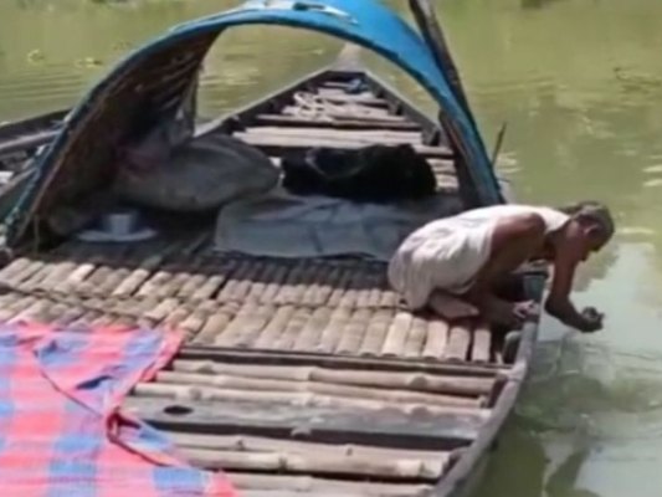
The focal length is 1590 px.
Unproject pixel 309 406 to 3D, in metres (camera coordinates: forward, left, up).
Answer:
(4.34, 0.06, -0.43)

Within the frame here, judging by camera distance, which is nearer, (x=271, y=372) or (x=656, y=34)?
(x=271, y=372)

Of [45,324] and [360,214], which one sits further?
[360,214]

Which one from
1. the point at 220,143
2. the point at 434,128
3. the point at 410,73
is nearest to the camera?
the point at 410,73

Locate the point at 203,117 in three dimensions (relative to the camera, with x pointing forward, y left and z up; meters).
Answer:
(11.30, 0.91, 0.93)

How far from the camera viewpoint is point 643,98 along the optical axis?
12.4 m

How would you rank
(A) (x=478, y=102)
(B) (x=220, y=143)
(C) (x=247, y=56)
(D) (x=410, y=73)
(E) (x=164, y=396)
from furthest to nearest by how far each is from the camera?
(C) (x=247, y=56) > (A) (x=478, y=102) > (B) (x=220, y=143) > (D) (x=410, y=73) > (E) (x=164, y=396)

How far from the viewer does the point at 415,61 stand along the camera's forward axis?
5927 millimetres

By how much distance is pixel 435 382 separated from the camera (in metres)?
4.52

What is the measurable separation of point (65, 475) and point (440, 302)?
175cm

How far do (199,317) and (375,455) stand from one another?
1421 mm

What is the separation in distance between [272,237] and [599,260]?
189 centimetres

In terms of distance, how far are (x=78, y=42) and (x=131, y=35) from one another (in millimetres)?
753

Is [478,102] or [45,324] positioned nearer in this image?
[45,324]

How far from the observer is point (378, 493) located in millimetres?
3768

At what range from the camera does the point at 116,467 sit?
3.89 m

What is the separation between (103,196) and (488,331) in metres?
2.17

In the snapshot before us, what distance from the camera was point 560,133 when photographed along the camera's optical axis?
10968mm

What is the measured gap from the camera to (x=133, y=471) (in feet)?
12.7

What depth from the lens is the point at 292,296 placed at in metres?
5.61

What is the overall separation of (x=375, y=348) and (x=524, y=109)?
7352 millimetres

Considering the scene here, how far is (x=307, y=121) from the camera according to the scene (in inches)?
346

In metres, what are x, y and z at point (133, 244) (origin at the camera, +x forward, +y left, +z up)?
(6.36, 0.79, 0.02)
